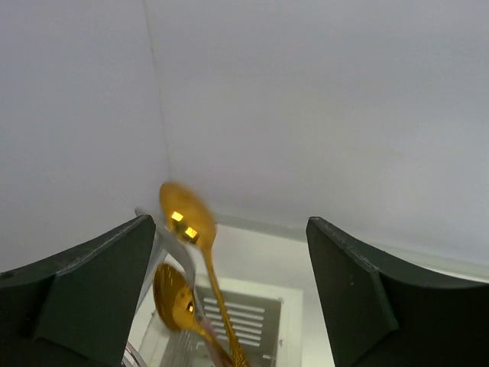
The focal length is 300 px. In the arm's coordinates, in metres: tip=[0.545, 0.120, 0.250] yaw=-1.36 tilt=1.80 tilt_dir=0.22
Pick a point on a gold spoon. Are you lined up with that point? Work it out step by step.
Gold spoon: at (172, 290)
Going straight down, the gripper lands at: (227, 341)
Error right in the image ≈ -0.039 m
Error up in the image ≈ 0.010 m
Image right, in the arm's axes = (cos(yaw), sin(yaw)) = (cos(-1.36), sin(-1.36)) = (0.209, -0.978)
Image up, in the arm's axes = (-sin(yaw), cos(yaw)) = (0.978, 0.209)
Move = error right × image right + error up × image up = -0.039 × (0.209, -0.978) + 0.010 × (0.978, 0.209) = (0.002, 0.040) m
Goal = tip + move = (0.545, 0.120) + (0.002, 0.040) = (0.547, 0.160) m
Distance to move = √(0.002² + 0.040²) = 0.040 m
Lined up (within 0.02 m)? 0.040 ≥ 0.02, so no
